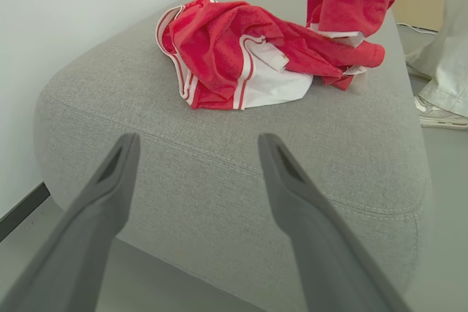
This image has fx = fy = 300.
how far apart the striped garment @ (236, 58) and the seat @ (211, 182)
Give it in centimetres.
~14.9 cm
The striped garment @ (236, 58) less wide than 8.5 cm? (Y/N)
N
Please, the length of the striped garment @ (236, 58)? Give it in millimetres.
~310 mm
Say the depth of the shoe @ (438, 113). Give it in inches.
~38.4 in
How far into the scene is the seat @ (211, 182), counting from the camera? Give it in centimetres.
~35.5 cm
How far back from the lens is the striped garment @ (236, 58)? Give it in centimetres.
~35.2 cm
